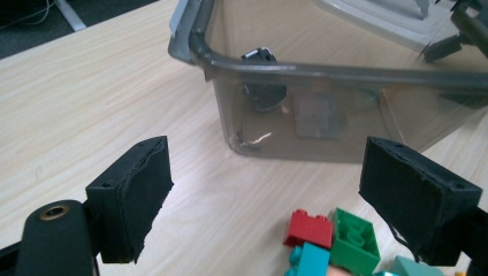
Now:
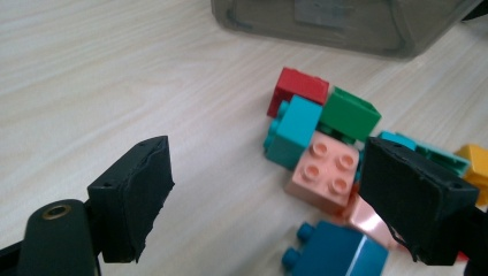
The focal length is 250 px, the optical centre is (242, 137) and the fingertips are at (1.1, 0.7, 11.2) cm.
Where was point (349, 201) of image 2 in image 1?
out of view
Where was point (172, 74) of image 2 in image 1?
[198, 209]
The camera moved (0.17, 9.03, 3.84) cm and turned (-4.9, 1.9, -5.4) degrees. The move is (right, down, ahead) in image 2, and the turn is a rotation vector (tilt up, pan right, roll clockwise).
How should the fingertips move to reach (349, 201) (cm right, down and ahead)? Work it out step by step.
Match in image 1: out of view, so can't triangulate
Depth by eye ≈ 13.4 cm
Right of the camera = (x - centre x) · depth / focal length = (349 - 242) · 13.4 / 250 = 5.7 cm
Down from the camera = (y - centre y) · depth / focal length = (201 - 137) · 13.4 / 250 = 3.4 cm
From the fingertips = (right, down, depth) - fingertips = (5.7, 3.4, 13.4) - (1.1, 0.7, 11.2) = (4.6, 2.7, 2.2) cm
Between the fingers? no
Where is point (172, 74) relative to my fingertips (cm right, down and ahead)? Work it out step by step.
Match in image 1: (198, 209)
Lens distortion: small
Without the rotation = (198, 209) rotated by (4.9, -1.9, 5.4) degrees = (185, 182)
Shift in y = 182 - 74 = 108 px
Pixels from centre = 182 - 137 = 45 px
Depth = (focal length · move down - pixels from centre · move ahead) / shift = (250 · 9.03 - 45 · 3.84) / 108 = (2257.5 - 172.8) / 108 = 2084.7 / 108 = 19.3 cm
Right of the camera = (x - centre x) · depth / focal length = (172 - 242) · 19.3 / 250 = -5.4 cm
Down from the camera = (y - centre y) · depth / focal length = (74 - 137) · 19.3 / 250 = -4.9 cm
From the fingertips = (right, down, depth) - fingertips = (-5.4, -4.9, 19.3) - (1.1, 0.7, 11.2) = (-6.5, -5.6, 8.1) cm
Between the fingers? no
